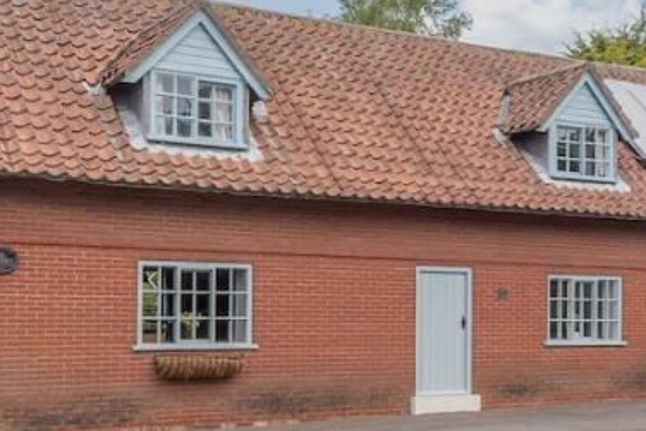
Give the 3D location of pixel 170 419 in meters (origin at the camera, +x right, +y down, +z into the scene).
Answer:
(-2.02, 2.72, 16.02)

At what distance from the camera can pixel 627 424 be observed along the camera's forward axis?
1701 cm

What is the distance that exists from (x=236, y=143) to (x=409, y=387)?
4.57m

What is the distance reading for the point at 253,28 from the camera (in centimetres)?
2054

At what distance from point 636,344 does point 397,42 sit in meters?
6.80

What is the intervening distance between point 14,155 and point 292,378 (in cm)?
510

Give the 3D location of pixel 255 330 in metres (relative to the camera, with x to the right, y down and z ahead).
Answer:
(-0.94, 1.59, 16.75)

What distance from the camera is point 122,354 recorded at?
51.4 feet

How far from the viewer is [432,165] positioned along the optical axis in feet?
61.7

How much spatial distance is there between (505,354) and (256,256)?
4819 mm

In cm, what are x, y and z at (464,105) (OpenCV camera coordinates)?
(244, -190, 2104)

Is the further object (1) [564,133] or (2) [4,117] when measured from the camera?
(1) [564,133]

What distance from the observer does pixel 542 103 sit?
2055cm

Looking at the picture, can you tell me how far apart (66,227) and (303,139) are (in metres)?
4.13

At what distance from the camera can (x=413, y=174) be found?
18.3 metres

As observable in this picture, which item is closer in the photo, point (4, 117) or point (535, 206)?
point (4, 117)

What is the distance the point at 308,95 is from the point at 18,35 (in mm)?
4628

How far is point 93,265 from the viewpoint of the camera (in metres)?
15.5

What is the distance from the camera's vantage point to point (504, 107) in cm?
2148

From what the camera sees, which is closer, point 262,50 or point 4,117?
point 4,117

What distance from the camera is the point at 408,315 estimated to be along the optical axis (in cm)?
1825
